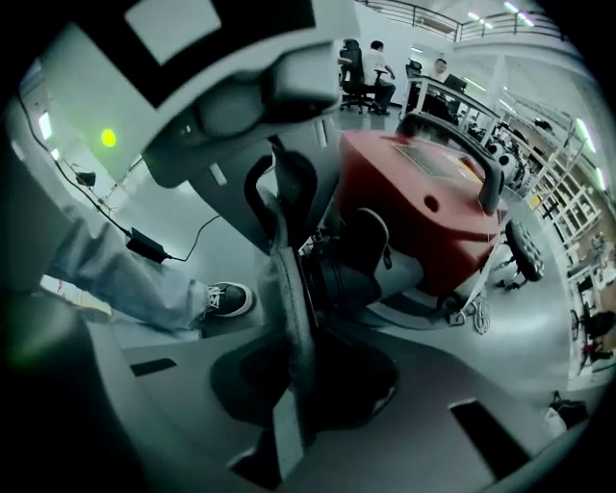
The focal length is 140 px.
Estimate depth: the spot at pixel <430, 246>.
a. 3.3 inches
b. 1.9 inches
a
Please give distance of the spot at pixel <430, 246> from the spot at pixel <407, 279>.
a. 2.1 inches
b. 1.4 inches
b
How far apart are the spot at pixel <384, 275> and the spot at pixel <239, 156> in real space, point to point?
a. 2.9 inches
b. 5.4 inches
b
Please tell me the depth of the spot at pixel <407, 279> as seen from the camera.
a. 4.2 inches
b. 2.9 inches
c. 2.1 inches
a
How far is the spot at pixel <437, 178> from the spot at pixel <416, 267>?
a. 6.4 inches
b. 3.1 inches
b
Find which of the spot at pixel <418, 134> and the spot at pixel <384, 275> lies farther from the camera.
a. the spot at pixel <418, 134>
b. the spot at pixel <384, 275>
a
